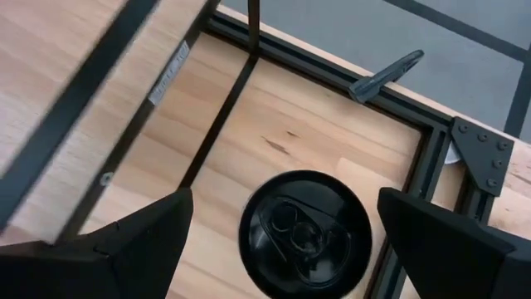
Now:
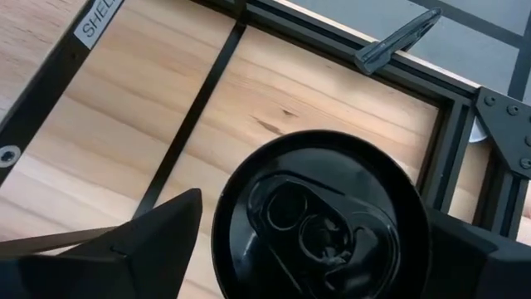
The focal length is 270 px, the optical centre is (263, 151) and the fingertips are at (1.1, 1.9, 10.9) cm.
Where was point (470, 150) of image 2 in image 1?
[447, 170]
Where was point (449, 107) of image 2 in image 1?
[429, 132]
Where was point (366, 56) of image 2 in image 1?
[358, 89]
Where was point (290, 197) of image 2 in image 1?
[286, 211]
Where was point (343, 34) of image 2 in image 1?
[339, 69]
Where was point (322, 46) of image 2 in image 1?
[322, 78]
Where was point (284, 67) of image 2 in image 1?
[290, 95]
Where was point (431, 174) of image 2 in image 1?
[412, 189]
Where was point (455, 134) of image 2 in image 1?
[433, 156]
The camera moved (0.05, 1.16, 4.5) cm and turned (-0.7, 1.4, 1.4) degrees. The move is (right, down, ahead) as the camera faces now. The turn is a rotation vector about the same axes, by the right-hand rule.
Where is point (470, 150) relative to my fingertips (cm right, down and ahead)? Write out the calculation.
Match in image 1: (447, 170)
Lens distortion: small
Without the rotation = (447, 170) rotated by (0.7, -1.4, -1.4) degrees = (438, 162)
Parallax in x = 438 − 470 = -32 px
Pixels from centre = 438 − 263 = 175 px
Depth = (focal length × move right − pixels from centre × move ahead) ÷ parallax = (270 × 0.05 − 175 × 4.5) ÷ (-32) = (13.5 − 787.5) ÷ (-32) = -774 ÷ (-32) = 24.2 cm
Right of the camera ≈ 18.8 cm
Down from the camera ≈ -0.1 cm
Offset = (right, down, depth) − fingertips = (18.8, -0.1, 24.2) − (1.1, 1.9, 10.9) = (17.7, -2.0, 13.3) cm
Between the fingers? no
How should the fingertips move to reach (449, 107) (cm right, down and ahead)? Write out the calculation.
Match in image 1: (429, 132)
Lens distortion: small
Without the rotation = (429, 132) rotated by (0.7, -1.4, -1.4) degrees = (420, 125)
Parallax in x = 420 − 449 = -29 px
Pixels from centre = 420 − 263 = 157 px
Depth = (focal length × move right − pixels from centre × move ahead) ÷ parallax = (270 × 0.05 − 157 × 4.5) ÷ (-29) = (13.5 − 706.5) ÷ (-29) = -693 ÷ (-29) = 23.9 cm
Right of the camera ≈ 16.6 cm
Down from the camera ≈ -4.0 cm
Offset = (right, down, depth) − fingertips = (16.6, -4.0, 23.9) − (1.1, 1.9, 10.9) = (15.5, -5.9, 13.0) cm
Between the fingers? no
